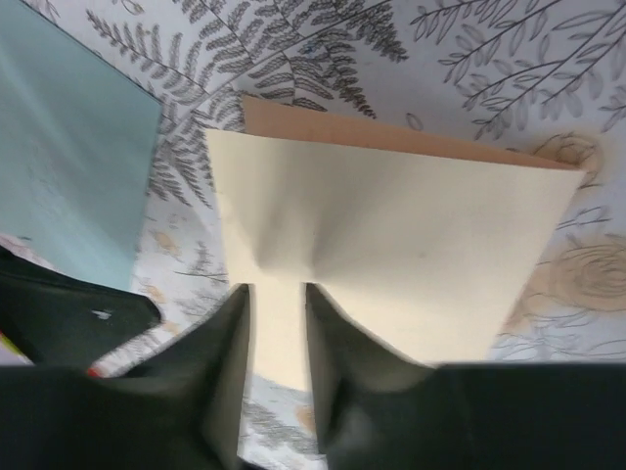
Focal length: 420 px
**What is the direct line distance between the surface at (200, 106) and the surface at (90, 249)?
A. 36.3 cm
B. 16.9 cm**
B

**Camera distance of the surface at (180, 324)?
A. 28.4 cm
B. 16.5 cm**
A

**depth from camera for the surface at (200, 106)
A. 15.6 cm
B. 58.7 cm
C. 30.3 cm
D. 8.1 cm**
A

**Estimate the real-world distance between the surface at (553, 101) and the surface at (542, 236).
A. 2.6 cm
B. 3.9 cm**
B

